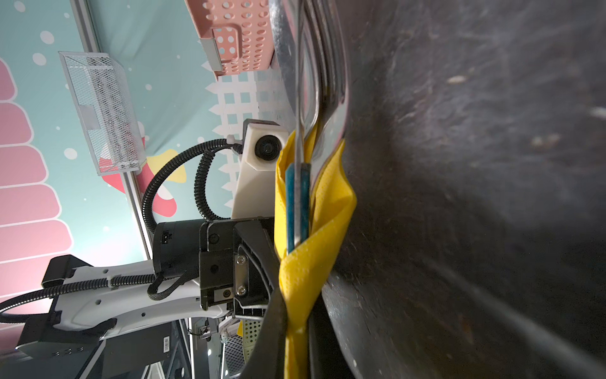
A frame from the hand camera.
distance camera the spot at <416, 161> 7.4 cm
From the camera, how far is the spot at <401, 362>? 9.8 cm
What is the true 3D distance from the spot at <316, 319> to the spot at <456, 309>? 4.4 cm
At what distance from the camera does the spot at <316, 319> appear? 7.3 cm
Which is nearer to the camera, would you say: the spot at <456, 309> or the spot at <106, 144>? the spot at <456, 309>
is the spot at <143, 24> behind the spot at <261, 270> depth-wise yes
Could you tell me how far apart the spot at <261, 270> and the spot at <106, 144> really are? 61.4 cm
